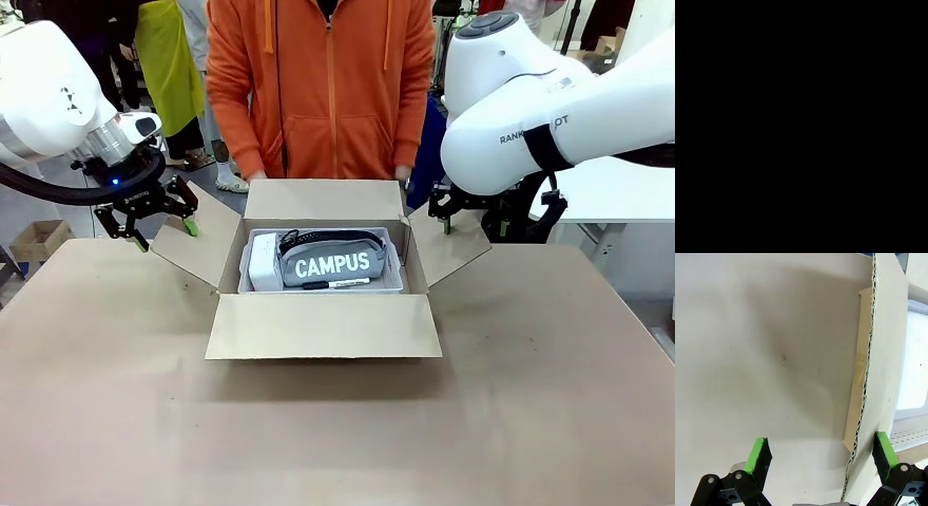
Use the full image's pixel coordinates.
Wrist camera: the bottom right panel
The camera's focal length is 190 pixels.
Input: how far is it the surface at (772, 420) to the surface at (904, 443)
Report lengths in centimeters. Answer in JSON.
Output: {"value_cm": 23.1}
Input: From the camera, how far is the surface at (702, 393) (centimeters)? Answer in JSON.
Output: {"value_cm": 25.0}
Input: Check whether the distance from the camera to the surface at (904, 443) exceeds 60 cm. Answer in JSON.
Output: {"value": false}
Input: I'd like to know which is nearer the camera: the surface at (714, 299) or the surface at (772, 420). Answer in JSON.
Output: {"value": "surface at (714, 299)"}
